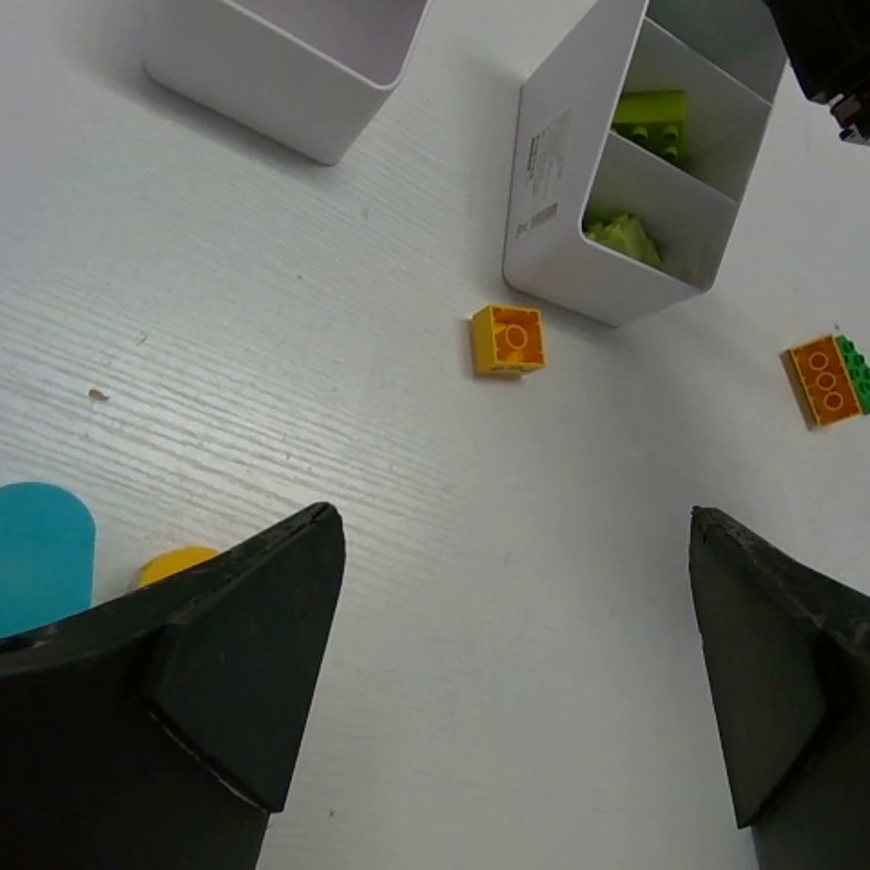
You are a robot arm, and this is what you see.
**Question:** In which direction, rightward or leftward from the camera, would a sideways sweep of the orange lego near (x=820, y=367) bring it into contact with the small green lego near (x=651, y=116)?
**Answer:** leftward

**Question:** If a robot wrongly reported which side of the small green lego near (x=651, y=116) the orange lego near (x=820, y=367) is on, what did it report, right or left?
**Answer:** left

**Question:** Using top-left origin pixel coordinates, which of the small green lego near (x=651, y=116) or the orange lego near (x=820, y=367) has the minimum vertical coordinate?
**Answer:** the small green lego

